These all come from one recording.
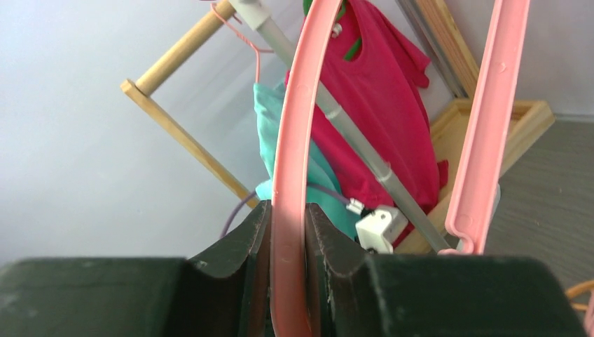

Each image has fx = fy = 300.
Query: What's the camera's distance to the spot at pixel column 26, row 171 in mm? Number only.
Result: 567
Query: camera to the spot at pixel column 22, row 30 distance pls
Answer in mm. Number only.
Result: 514
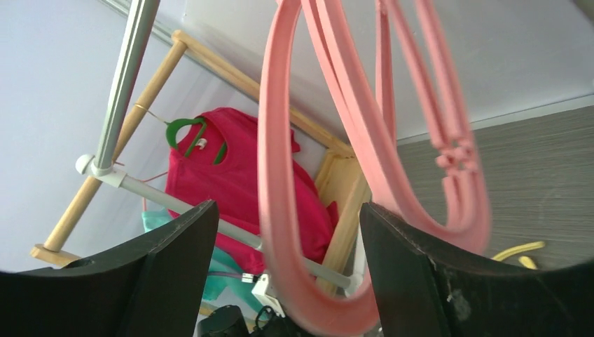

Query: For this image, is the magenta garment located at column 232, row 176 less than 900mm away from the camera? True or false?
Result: True
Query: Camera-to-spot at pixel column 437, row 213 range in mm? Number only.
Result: 569
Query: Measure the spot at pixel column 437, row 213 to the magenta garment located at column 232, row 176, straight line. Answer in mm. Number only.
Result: 430
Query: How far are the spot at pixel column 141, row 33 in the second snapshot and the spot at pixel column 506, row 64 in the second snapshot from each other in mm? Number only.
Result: 520
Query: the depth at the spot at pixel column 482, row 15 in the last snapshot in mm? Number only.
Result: 426
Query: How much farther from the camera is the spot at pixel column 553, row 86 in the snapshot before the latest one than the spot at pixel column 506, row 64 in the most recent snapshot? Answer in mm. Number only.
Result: 102
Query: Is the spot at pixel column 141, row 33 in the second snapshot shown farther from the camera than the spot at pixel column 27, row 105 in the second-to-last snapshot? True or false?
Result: False
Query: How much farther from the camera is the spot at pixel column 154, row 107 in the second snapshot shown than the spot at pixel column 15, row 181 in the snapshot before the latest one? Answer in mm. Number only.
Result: 196
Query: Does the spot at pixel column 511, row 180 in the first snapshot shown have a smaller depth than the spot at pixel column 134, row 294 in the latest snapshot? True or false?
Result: False
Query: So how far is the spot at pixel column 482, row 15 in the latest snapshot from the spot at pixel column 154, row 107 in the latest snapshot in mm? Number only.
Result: 708
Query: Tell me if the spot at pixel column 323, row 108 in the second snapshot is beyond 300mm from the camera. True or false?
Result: True
